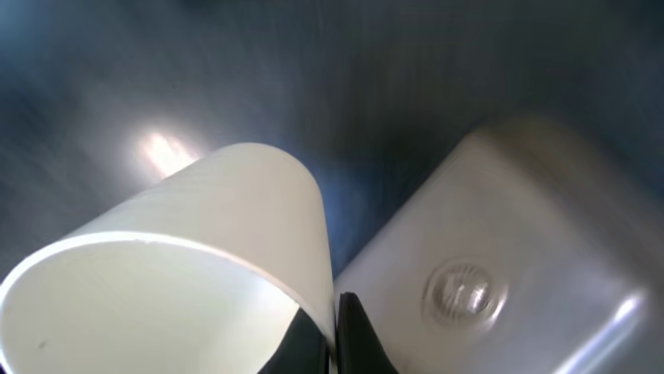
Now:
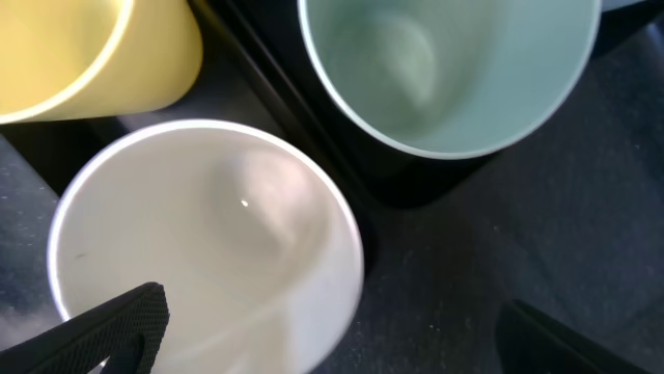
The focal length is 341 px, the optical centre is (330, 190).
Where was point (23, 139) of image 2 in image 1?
out of view
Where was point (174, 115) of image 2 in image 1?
out of view
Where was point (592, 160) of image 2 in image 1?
out of view
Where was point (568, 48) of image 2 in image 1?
out of view
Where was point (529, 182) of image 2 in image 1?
out of view
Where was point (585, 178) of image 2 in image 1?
out of view
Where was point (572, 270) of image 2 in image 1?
out of view
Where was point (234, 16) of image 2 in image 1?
out of view
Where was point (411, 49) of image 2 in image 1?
out of view
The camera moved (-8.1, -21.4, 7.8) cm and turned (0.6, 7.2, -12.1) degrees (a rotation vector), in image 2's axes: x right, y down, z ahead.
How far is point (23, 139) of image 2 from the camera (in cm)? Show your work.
Match in image 1: out of view, so can't triangulate
Estimated depth: about 15.3 cm
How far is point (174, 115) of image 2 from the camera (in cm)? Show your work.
Match in image 1: out of view, so can't triangulate
Estimated depth: about 15.7 cm
